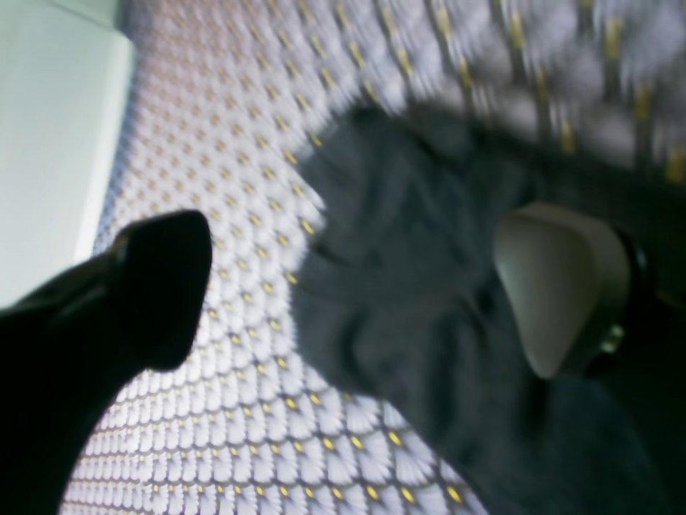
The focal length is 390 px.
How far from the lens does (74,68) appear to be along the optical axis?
1.885 feet

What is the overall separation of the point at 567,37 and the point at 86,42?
64.8cm

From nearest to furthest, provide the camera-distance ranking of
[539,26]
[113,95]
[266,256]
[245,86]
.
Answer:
[539,26], [266,256], [245,86], [113,95]

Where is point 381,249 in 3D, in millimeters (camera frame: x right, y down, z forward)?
(23, -5, 229)

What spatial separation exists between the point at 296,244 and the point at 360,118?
9.6cm

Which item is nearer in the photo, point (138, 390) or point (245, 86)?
point (245, 86)

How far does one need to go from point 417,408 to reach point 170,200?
353mm

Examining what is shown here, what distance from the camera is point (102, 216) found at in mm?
604

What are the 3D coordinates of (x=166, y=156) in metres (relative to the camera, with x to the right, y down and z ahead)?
(-0.198, -0.114, 0.450)

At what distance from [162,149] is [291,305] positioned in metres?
0.295

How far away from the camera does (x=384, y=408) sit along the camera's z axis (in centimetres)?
22.1

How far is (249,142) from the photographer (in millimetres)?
332

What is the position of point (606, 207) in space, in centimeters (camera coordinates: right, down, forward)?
(10.7, -2.0, 15.1)

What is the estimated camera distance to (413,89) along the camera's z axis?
22.1cm

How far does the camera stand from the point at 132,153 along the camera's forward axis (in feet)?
1.738

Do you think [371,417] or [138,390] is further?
[138,390]

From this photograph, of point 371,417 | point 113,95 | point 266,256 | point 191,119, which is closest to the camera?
point 371,417

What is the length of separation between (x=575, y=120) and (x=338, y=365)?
0.591ft

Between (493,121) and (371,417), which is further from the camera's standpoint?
(371,417)

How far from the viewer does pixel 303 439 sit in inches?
10.28

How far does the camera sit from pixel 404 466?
8.21 inches

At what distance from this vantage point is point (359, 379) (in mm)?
227

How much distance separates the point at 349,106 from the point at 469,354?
0.169 m
